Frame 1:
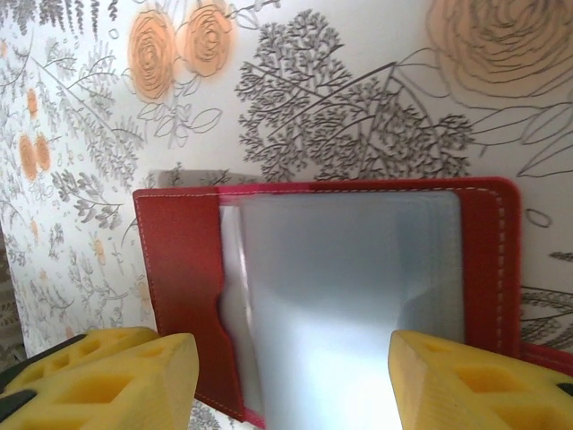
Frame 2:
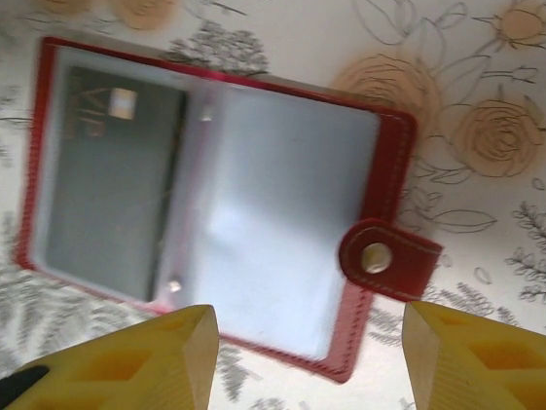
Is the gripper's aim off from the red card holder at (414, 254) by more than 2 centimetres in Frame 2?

Yes.

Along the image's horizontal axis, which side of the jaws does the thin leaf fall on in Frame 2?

right

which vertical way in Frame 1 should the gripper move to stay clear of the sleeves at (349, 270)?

down

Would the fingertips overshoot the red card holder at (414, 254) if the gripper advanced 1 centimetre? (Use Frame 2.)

No.

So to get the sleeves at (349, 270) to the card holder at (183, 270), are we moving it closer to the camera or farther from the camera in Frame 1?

farther

